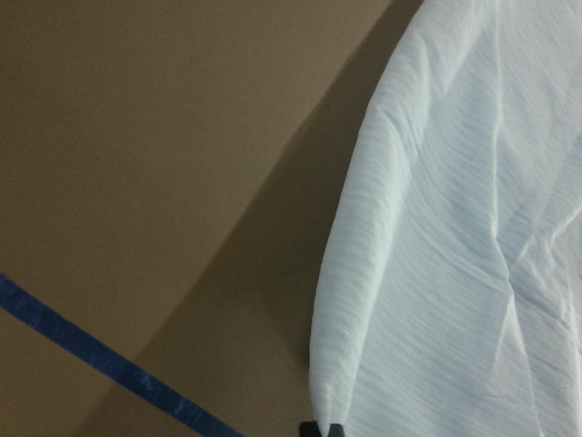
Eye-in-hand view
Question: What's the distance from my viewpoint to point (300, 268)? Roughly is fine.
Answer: ~23 cm

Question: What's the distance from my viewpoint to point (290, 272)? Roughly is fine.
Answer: ~22 cm

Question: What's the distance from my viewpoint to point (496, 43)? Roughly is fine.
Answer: ~28 cm

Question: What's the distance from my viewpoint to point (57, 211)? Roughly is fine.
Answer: ~18 cm

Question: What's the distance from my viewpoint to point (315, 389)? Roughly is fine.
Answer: ~16 cm

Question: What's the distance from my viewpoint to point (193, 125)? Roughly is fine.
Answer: ~20 cm

